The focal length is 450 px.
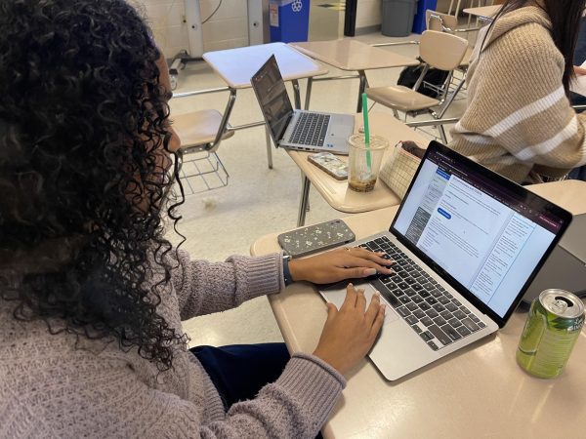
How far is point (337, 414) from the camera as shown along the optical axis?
0.66 m

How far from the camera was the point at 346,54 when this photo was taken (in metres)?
2.57

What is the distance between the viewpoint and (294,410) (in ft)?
2.17

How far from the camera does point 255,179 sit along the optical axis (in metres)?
2.78

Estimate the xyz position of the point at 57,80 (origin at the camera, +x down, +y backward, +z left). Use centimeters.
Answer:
(-14, -44, 23)

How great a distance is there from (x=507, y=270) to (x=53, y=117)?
27.5 inches

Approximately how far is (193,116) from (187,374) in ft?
6.36

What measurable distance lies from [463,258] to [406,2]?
5703mm

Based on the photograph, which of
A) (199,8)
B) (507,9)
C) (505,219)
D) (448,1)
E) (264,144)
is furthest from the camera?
(448,1)

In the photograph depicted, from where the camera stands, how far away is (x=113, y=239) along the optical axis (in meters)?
0.55

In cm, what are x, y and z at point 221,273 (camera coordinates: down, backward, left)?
(12, -95, 15)

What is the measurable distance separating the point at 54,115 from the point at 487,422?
2.22 feet

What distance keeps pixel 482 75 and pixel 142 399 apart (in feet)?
3.75

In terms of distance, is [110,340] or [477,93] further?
[477,93]

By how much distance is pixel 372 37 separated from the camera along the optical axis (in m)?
5.88

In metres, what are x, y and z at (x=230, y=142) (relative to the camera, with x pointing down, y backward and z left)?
(-0.55, -3.20, 0.45)

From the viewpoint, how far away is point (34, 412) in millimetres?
459

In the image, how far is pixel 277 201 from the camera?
2.56 metres

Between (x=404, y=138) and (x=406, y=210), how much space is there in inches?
26.3

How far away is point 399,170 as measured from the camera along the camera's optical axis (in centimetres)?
122

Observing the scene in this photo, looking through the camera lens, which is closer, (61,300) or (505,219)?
(61,300)

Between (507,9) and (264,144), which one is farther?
(264,144)

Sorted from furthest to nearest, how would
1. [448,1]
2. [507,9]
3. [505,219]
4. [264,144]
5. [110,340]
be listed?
1. [448,1]
2. [264,144]
3. [507,9]
4. [505,219]
5. [110,340]
